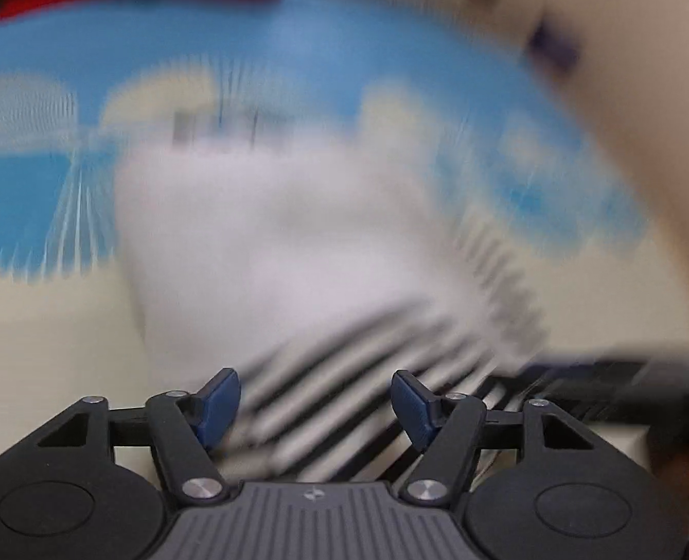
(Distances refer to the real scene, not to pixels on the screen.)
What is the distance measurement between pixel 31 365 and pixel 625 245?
834mm

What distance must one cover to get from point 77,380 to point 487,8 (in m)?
1.566

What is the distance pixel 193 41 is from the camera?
42.4 centimetres

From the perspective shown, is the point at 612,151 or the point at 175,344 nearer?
the point at 175,344

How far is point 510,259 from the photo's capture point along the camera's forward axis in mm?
389

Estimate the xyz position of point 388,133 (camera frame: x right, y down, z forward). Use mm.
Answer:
(56, -179, 442)

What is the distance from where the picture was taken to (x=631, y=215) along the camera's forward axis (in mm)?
682

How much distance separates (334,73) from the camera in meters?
0.493

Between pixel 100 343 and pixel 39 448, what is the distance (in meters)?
0.156

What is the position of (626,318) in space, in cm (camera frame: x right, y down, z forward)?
(41.3, 5.3, 44.1)

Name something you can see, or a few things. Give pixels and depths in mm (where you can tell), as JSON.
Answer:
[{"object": "purple box", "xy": [555, 45], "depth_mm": 992}, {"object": "small white garment", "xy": [277, 246]}]

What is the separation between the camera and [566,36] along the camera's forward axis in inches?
37.90

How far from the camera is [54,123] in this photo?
26.4cm

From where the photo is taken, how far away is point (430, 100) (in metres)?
0.554

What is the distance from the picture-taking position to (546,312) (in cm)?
36.6

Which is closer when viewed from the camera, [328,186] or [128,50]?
[328,186]

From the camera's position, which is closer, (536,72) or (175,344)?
(175,344)

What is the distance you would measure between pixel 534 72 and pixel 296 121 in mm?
1026
